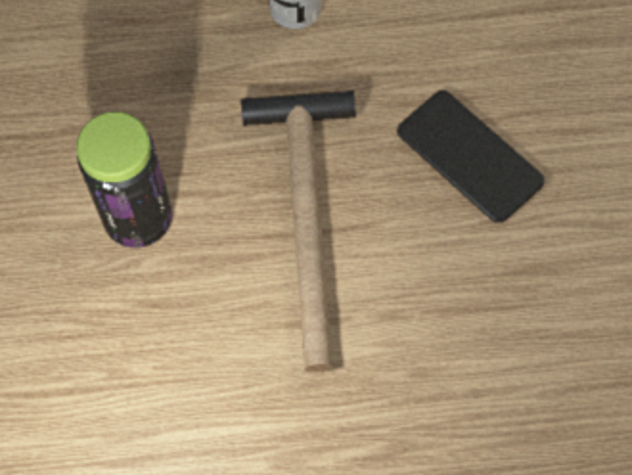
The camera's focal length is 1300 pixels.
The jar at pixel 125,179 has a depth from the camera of 3.6 ft.
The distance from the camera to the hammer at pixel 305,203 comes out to 4.0 ft.
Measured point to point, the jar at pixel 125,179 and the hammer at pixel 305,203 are 0.6 ft apart.
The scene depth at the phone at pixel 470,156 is 4.1 ft.
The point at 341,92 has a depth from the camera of 4.1 ft.
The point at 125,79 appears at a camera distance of 4.3 ft.
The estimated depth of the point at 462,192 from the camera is 4.1 ft.
